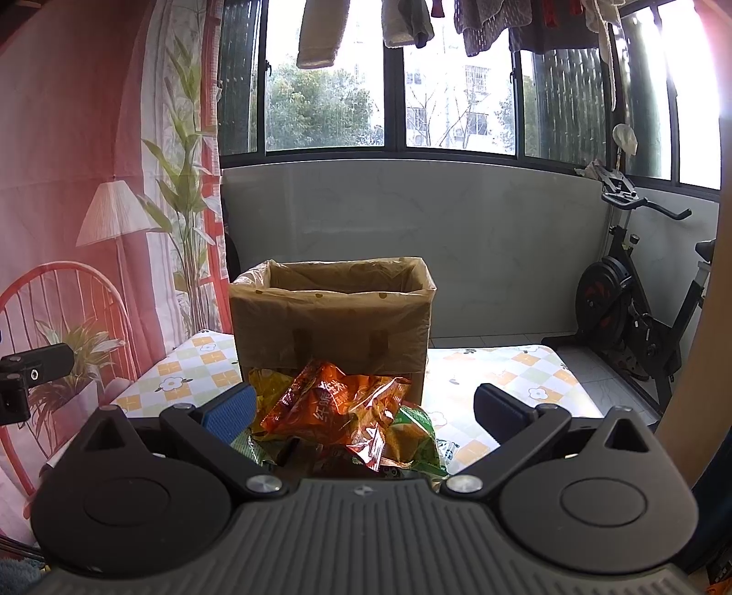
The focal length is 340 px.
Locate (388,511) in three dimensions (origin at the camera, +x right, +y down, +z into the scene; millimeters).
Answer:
(4, 35, 50)

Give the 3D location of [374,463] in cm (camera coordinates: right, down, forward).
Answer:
(1.2, 16.2, 31.6)

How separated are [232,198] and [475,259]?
1.34 m

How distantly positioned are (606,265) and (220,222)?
1.79 metres

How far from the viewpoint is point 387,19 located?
0.93 metres

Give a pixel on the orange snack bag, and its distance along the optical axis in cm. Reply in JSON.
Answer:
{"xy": [338, 408], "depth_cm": 34.5}

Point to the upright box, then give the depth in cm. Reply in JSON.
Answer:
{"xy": [331, 321], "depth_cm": 47.5}

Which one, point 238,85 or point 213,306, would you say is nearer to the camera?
point 213,306

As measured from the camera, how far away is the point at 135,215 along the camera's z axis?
0.63 m

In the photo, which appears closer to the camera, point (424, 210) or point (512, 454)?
point (512, 454)

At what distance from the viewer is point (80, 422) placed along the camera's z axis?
0.46 meters

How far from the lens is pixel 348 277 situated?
657mm

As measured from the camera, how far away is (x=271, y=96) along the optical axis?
1.60 m

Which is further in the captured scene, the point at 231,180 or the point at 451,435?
the point at 231,180

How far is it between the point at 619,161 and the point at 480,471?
2.37 metres

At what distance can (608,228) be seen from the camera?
1666 millimetres

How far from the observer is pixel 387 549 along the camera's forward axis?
0.134 ft

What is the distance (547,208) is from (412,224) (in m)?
0.80

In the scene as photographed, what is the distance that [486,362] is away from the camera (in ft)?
2.33
